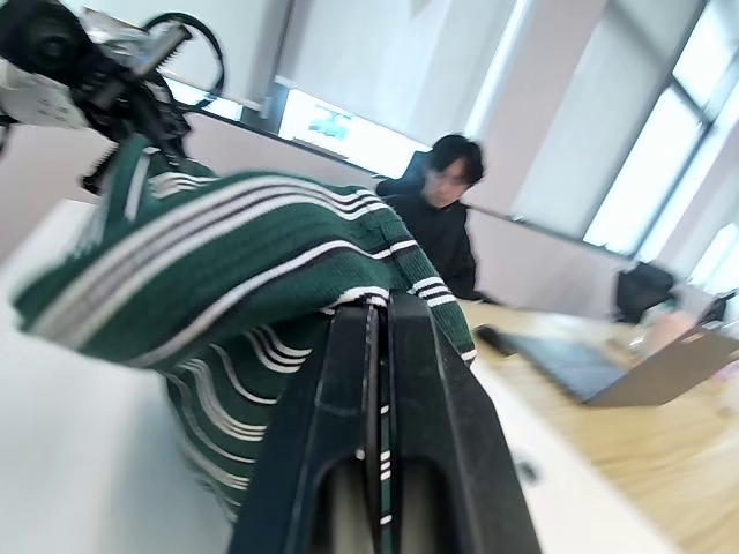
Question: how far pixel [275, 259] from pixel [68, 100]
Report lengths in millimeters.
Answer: Close to 301 millimeters.

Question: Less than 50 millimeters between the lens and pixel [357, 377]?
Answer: No.

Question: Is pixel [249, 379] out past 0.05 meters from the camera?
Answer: Yes.

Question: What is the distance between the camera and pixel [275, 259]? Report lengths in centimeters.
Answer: Estimated at 8.7 centimeters.

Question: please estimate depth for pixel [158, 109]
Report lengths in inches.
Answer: Close to 10.2 inches.

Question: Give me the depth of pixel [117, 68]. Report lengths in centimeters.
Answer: About 24.8 centimeters from the camera.

